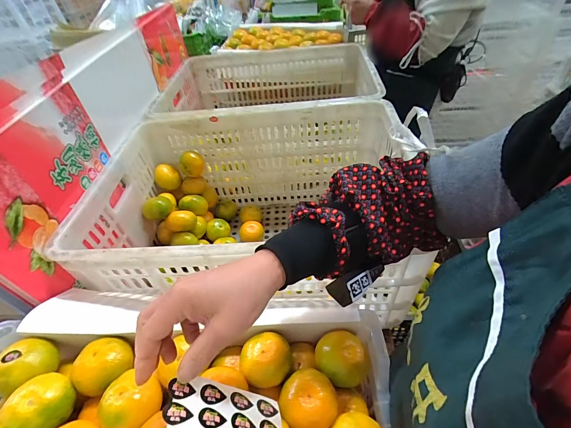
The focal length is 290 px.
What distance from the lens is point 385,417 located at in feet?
1.13

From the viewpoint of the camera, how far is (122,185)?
0.63 meters

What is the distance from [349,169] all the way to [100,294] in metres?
0.44

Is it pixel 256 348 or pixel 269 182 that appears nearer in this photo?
pixel 256 348

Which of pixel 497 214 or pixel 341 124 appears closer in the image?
pixel 497 214

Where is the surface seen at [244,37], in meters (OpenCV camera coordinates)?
(-0.184, -0.800, 1.323)

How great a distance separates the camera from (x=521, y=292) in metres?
0.17

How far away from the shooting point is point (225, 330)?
23.4 centimetres

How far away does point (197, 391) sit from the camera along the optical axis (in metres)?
0.25

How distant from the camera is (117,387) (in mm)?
339

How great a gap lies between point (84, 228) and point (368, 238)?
1.556 feet

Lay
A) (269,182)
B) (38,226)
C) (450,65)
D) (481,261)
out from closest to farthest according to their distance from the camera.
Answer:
(481,261), (38,226), (269,182), (450,65)

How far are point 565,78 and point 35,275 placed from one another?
1309 millimetres

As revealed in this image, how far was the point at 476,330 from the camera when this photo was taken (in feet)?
0.64

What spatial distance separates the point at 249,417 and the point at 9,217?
15.73 inches

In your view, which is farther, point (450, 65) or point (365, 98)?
point (450, 65)

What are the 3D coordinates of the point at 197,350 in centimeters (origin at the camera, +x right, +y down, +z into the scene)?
(-7.1, 10.9, 23.4)

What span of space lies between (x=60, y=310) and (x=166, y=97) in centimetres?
60.0

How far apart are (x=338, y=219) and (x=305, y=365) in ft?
0.74

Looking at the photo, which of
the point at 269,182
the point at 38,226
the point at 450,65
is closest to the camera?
the point at 38,226

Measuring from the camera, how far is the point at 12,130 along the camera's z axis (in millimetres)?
394

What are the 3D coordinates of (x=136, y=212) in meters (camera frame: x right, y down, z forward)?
(-0.335, -0.003, 0.659)

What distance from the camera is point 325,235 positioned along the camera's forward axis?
0.28 meters
